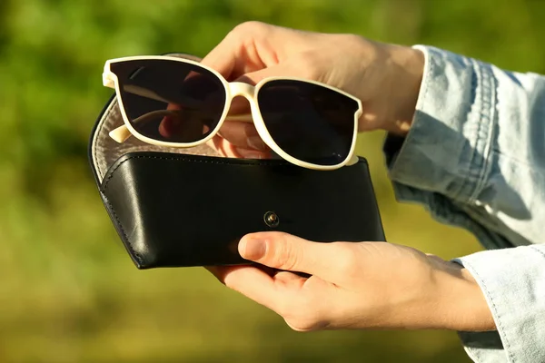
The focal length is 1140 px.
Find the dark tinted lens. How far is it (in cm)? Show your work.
Pixel: (170, 99)
Edge pixels: (111, 69), (221, 115)
Span in pixels = sqrt((221 - 111)**2 + (115 - 69)**2) = 119 px
Real span ~ 6.6 cm
Distance = focal length * real span / span in pixels = 1140 * 6.6 / 119 = 63.2 cm
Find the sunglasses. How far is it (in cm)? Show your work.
Pixel: (210, 103)
Edge pixels: (104, 85), (357, 131)
Span in pixels = sqrt((357 - 104)**2 + (131 - 85)**2) = 257 px
Real span ~ 14.4 cm
Distance = focal length * real span / span in pixels = 1140 * 14.4 / 257 = 63.9 cm
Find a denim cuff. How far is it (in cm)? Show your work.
Pixel: (446, 131)
Edge pixels: (426, 201), (466, 58)
Span in pixels = sqrt((466 - 426)**2 + (201 - 58)**2) = 148 px
Real span ~ 9.6 cm
Distance = focal length * real span / span in pixels = 1140 * 9.6 / 148 = 73.9 cm
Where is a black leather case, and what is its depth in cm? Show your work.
Pixel: (220, 199)
Edge pixels: (97, 185), (378, 215)
Span in pixels = sqrt((378 - 97)**2 + (215 - 185)**2) = 283 px
Real span ~ 15.2 cm
Distance = focal length * real span / span in pixels = 1140 * 15.2 / 283 = 61.2 cm
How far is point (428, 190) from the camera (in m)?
0.749
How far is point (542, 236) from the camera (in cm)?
72.3
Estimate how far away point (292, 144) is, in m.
0.653
